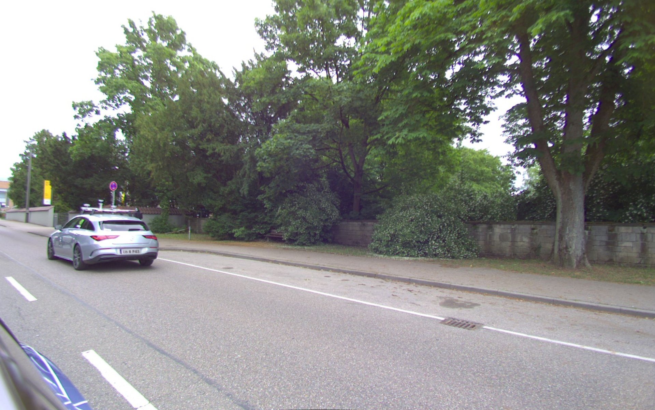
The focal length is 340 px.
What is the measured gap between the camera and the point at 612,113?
10.6 metres

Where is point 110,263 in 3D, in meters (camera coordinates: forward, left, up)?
(7.43, 4.63, -1.27)

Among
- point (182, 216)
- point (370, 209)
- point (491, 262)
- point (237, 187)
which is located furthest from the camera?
point (182, 216)

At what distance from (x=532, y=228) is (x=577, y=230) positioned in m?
2.45

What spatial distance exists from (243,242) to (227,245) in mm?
1627

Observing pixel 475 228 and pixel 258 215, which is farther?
pixel 258 215

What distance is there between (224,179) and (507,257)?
589 inches

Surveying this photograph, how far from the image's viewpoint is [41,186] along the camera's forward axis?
42042 mm

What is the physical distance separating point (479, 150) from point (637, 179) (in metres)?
55.8

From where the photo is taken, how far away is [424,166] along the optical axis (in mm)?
18722

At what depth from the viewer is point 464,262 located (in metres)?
11.3

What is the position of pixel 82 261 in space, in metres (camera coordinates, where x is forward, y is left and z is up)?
(8.40, 5.92, -1.39)

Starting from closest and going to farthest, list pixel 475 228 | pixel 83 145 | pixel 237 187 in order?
pixel 475 228
pixel 237 187
pixel 83 145

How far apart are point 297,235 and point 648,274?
12.2m

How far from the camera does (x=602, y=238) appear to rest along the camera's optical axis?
35.9 feet

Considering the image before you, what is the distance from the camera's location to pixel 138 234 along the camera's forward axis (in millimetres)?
7869

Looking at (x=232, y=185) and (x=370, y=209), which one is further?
(x=232, y=185)

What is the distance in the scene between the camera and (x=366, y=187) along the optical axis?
65.3 feet

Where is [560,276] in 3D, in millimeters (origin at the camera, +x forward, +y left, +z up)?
(8969, -6282, -1850)

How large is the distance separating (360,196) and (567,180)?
9.73m

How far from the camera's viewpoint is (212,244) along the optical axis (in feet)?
59.1

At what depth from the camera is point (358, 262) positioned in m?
11.3

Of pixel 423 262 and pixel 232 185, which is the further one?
pixel 232 185
